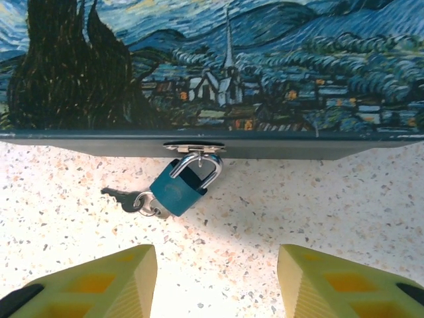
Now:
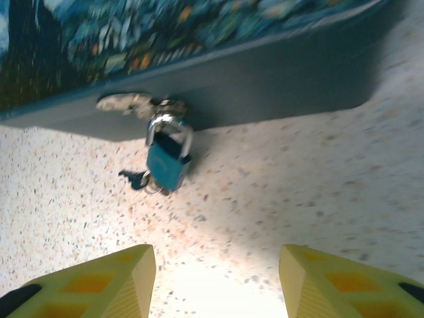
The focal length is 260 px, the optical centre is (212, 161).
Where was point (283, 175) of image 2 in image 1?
[279, 207]
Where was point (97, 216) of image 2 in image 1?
[66, 237]
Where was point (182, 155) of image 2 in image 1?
[202, 187]
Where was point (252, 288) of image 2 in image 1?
[247, 303]
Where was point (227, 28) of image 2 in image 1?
[331, 119]
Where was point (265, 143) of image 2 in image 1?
[265, 178]
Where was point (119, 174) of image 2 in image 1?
[102, 192]
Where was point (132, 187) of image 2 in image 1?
[122, 208]
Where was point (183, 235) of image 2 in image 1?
[179, 258]
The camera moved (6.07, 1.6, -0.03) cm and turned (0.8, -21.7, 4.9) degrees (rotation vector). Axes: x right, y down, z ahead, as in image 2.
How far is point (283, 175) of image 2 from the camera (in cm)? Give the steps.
Match in image 1: (279, 207)
Lens distortion: small
Corrected for the turn = (279, 207) rotated by (-0.8, 21.7, -4.9) degrees = (407, 209)
Disparity in x = 407 − 283 = 124 px
Pixels from centre = 407 − 212 = 195 px
Depth = (focal length × move right − pixels from centre × move ahead) ÷ disparity = (260 × 6.07 − 195 × (-0.03)) ÷ 124 = (1578.2 − (-5.85)) ÷ 124 = 1584.05 ÷ 124 = 12.8 cm
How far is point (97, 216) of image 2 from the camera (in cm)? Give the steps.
Match in image 1: (66, 237)
Lens distortion: small
Corrected for the turn = (66, 237) rotated by (-0.8, 21.7, -4.9) degrees = (183, 239)
Disparity in x = 183 − 97 = 86 px
Pixels from centre = 183 − 212 = -29 px
Depth = (focal length × move right − pixels from centre × move ahead) ÷ disparity = (260 × 6.07 − (-29) × (-0.03)) ÷ 86 = (1578.2 − 0.87) ÷ 86 = 1577.33 ÷ 86 = 18.3 cm
